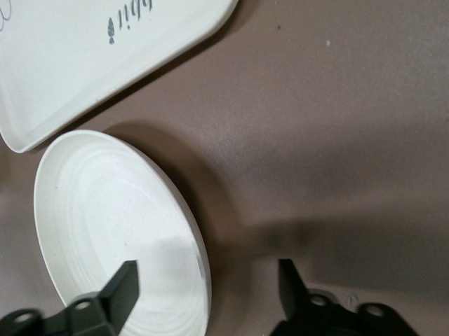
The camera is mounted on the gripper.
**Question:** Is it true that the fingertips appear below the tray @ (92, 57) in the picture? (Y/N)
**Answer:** Y

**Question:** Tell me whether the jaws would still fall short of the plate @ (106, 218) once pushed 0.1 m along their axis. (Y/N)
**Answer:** N

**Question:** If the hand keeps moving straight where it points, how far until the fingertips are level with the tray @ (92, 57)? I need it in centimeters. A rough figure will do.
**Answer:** 6 cm

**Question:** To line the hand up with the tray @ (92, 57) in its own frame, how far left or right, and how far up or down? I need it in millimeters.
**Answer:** left 92 mm, then up 140 mm

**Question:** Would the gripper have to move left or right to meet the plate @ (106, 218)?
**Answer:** left

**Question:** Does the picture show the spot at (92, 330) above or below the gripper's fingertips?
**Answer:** below

